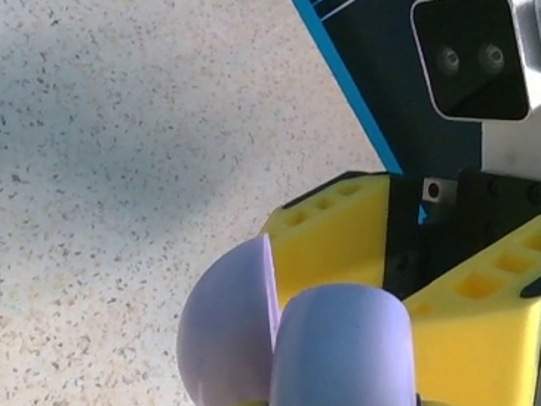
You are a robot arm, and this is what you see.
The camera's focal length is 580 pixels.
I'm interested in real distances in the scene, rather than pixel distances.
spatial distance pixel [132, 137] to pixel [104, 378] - 5.3 inches
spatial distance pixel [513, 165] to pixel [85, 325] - 7.5 inches
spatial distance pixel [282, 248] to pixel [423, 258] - 2.5 inches
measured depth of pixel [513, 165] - 7.5 inches
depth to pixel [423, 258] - 8.4 inches
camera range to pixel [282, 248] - 7.1 inches
